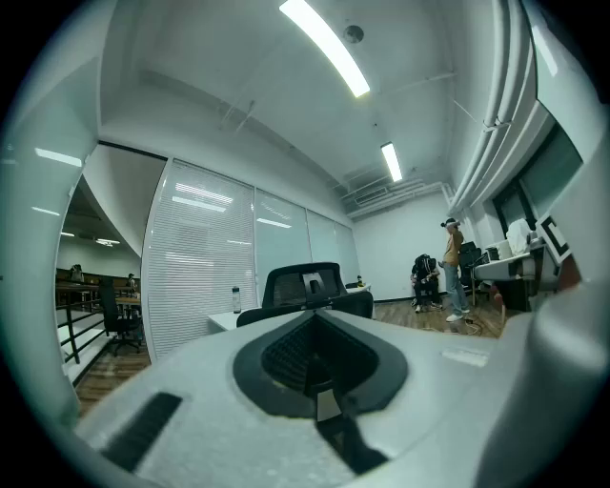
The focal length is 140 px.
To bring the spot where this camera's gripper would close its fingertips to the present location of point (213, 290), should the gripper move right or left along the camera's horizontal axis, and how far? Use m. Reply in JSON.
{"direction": "left", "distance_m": 0.907}

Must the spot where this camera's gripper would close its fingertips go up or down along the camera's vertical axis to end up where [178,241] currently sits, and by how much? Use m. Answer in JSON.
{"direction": "up", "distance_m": 0.061}

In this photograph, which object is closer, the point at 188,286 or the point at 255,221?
the point at 188,286

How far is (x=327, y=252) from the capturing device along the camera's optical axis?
9.377 feet

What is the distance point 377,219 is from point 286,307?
4.105 m

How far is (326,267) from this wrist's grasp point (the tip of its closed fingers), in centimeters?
42.5

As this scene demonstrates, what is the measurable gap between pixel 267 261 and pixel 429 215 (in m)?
3.940

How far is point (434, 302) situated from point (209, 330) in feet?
12.142

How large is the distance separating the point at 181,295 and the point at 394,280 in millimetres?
4171

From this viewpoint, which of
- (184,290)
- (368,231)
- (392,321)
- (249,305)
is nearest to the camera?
(184,290)

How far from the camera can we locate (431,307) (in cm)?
224.0

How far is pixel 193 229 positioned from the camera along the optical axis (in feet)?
3.815

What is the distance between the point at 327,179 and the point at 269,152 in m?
1.760

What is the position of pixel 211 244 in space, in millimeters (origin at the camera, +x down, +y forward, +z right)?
(20, 1276, -962)

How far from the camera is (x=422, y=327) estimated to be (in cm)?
165.2

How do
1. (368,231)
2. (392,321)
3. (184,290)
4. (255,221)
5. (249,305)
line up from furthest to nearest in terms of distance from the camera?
(368,231) → (392,321) → (255,221) → (249,305) → (184,290)

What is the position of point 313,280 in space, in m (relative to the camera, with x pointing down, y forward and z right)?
(0.122, 0.450, 0.017)

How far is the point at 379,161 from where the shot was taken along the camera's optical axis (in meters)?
2.783

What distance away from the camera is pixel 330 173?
3.113 m

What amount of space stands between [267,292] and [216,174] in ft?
5.365

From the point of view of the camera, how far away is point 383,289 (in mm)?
3506

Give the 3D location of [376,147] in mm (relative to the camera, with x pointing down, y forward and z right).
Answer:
(-1899, 2397, 1359)

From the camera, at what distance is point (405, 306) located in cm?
282.3

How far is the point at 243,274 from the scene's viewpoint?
1.469 m

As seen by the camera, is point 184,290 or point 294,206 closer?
point 184,290

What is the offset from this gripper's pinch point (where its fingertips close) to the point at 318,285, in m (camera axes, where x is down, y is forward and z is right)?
(0.080, 0.324, 0.027)

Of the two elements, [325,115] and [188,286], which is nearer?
[188,286]
